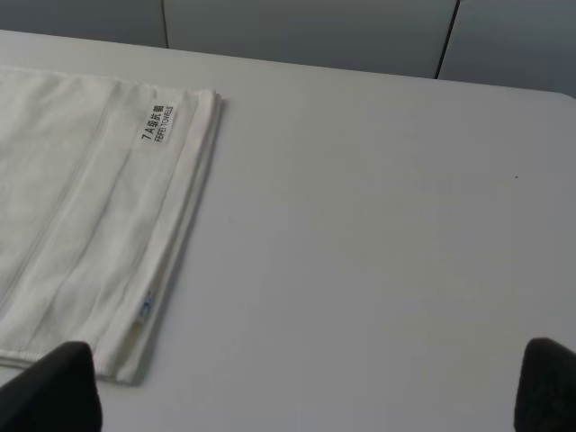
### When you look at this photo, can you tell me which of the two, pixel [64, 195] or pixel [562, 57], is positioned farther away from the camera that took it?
pixel [562, 57]

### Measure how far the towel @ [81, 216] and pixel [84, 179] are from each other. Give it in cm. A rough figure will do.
5

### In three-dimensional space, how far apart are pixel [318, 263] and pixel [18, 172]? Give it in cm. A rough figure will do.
29

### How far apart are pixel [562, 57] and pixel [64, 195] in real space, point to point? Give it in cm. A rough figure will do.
66

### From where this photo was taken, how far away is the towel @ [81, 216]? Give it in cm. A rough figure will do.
48

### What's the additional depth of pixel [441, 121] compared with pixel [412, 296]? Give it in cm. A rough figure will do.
15

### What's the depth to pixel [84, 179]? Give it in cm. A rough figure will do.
51

